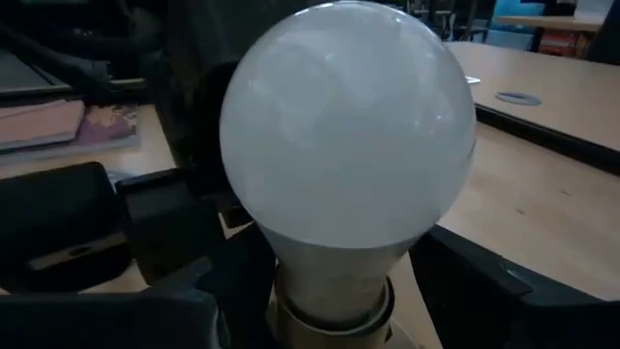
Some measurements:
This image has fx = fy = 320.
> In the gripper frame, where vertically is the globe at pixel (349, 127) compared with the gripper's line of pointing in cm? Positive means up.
+4.3
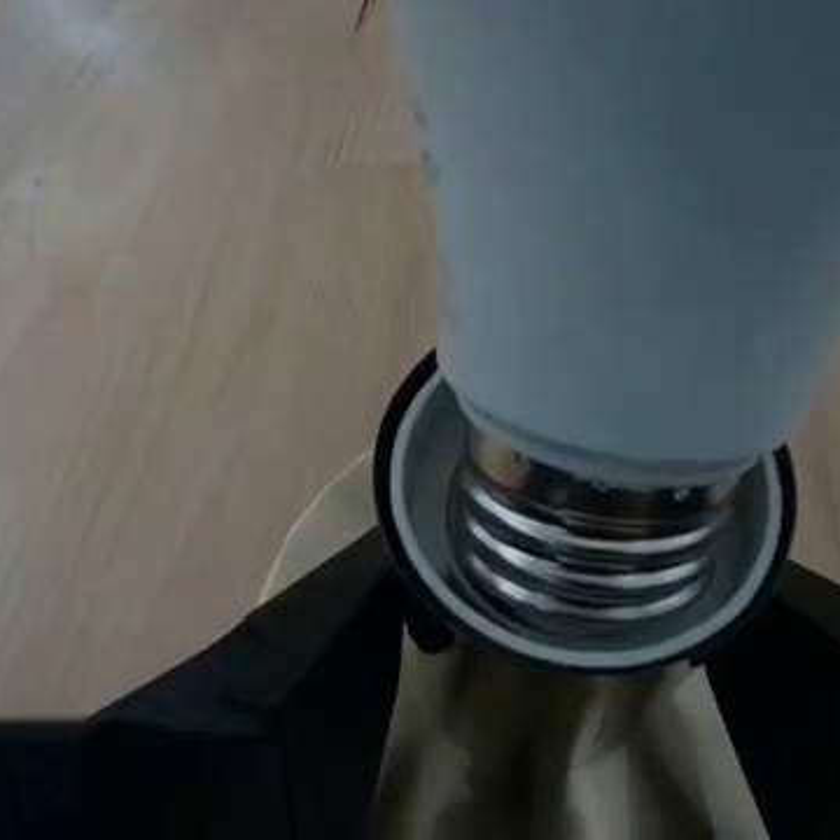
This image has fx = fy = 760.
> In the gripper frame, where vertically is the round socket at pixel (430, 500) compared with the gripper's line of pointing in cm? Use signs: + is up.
+1.8
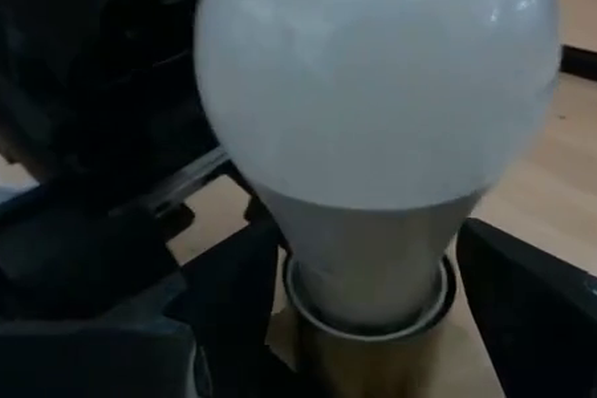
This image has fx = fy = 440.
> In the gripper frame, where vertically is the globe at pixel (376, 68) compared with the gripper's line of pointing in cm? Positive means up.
+4.8
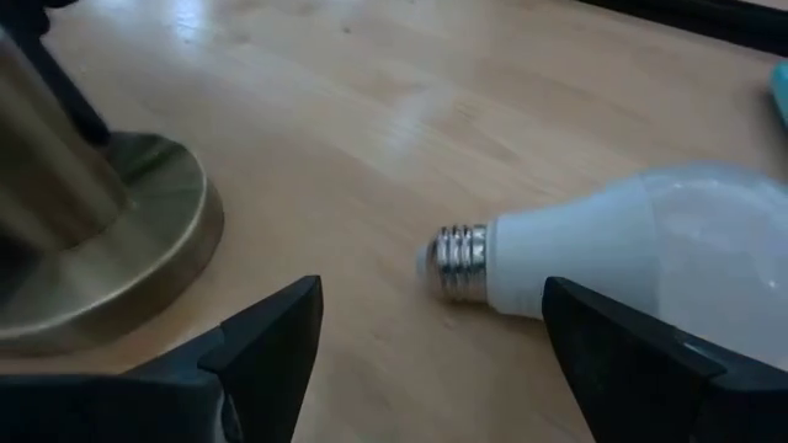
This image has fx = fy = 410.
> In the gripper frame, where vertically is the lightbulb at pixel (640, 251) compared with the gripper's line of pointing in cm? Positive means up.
+1.2
